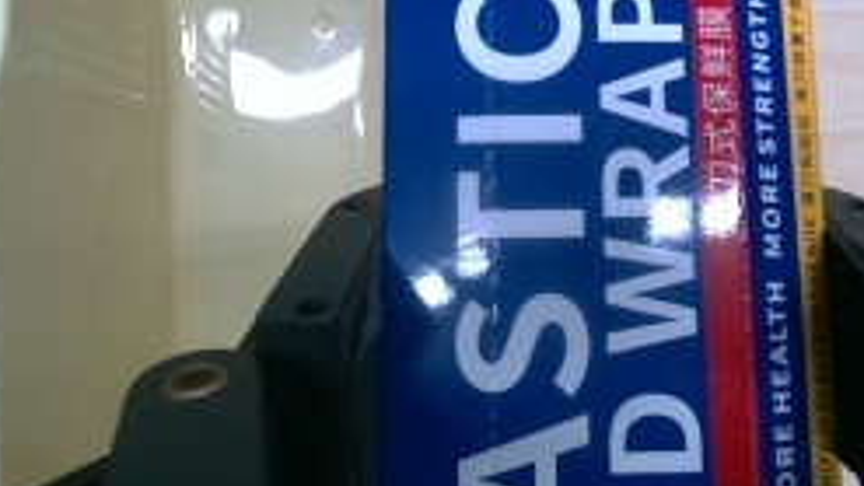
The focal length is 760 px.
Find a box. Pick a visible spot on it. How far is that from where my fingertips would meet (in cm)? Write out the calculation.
Where the fingertips would meet: pixel (586, 243), depth ≈ 11.4 cm
Box: pixel (610, 470), depth ≈ 8.2 cm
Forward = object depth - fingertip depth = 8.2 - 11.4 = -3.2 cm
Right of the fingertips ≈ 0.0 cm
Down from the fingertips ≈ 2.3 cm
Total distance = √(forward² + right² + down²) = √((-3.2)² + 0.0² + 2.3²) = 3.9 cm
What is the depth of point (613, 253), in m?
0.09
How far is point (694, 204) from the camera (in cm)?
8.7
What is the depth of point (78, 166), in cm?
24.5
